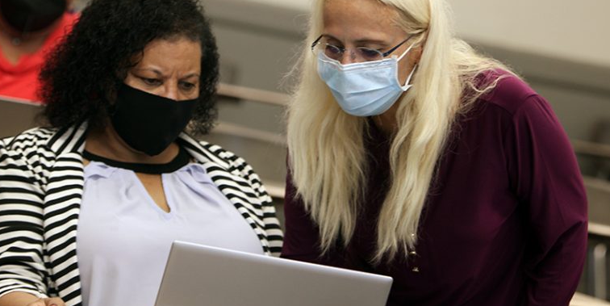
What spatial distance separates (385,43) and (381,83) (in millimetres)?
86

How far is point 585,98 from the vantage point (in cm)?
1034

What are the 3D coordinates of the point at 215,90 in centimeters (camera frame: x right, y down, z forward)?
(-21, -14, 445)

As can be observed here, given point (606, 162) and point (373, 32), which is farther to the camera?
point (606, 162)

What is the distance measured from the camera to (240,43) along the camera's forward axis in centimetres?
1005

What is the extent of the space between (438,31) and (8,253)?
87cm

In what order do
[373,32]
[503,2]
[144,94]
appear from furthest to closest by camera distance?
[503,2], [144,94], [373,32]

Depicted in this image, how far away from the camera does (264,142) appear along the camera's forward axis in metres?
6.78

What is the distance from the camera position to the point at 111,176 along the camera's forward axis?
393cm

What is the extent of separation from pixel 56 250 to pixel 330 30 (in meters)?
0.66

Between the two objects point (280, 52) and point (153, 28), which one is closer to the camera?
point (153, 28)

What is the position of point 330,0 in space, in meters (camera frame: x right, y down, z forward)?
(0.04, -0.27, 3.42)

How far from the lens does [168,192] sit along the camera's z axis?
4.01 m

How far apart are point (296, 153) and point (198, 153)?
1.95ft

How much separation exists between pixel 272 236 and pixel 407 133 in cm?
77

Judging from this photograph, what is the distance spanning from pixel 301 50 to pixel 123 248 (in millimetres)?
548

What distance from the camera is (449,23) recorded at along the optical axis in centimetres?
351

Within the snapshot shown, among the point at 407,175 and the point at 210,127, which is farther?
the point at 210,127

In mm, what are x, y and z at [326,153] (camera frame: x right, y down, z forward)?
(41, 2, 3678)

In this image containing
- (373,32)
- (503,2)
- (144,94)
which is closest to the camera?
(373,32)

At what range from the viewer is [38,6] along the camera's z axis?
5527mm

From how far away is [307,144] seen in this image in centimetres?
373

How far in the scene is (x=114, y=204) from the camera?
12.5 ft
